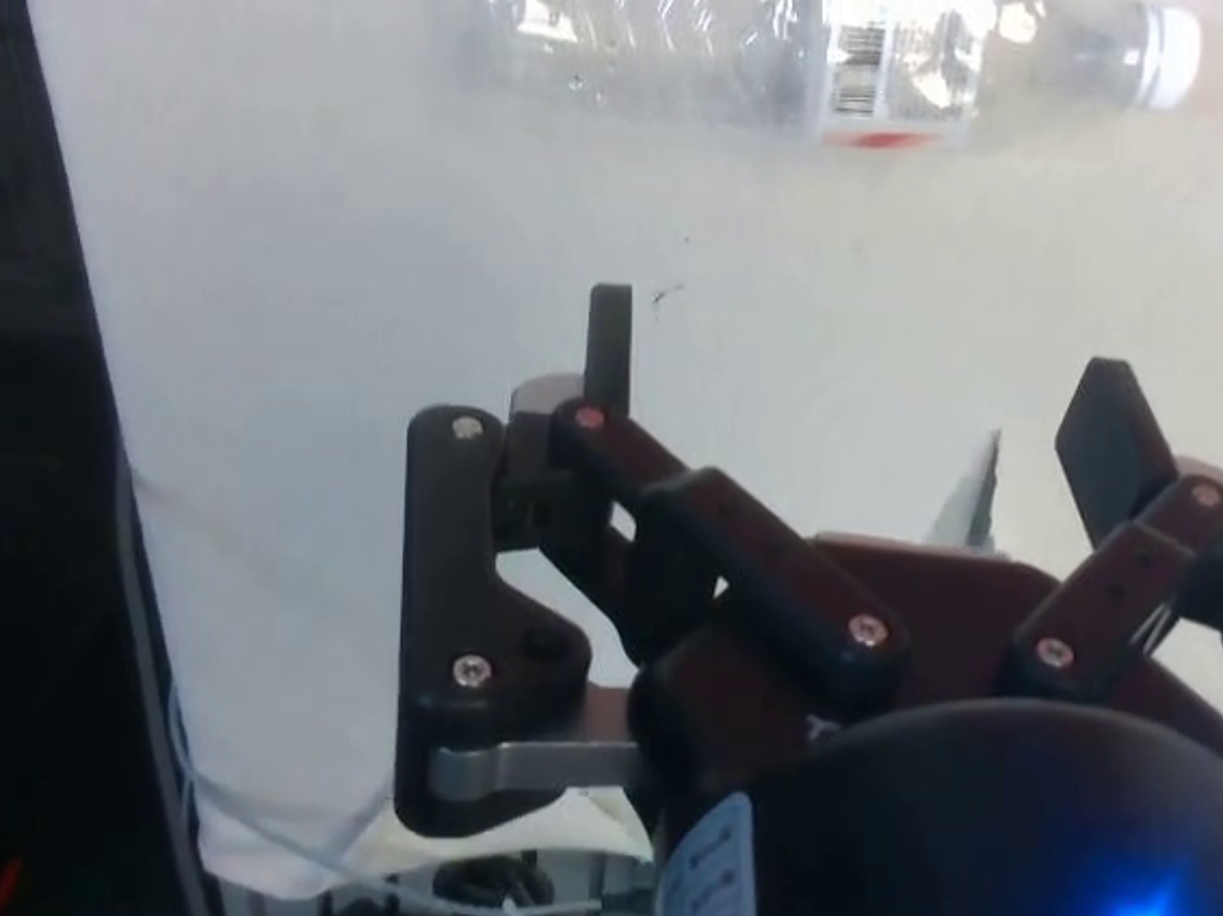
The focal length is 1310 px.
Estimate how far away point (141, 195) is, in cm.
50.3
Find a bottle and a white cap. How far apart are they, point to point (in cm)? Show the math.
Bottle: pixel (873, 74), depth ≈ 40.5 cm
White cap: pixel (1172, 63), depth ≈ 41.9 cm
Gap across the image ≈ 9.6 cm
Depth gap = 41.9 - 40.5 = 1.4 cm
Total distance = sqrt(gap across the image^2 + depth gap^2) = sqrt(9.6^2 + 1.4^2) = 9.7 cm
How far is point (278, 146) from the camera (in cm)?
49.0
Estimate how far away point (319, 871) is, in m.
0.751
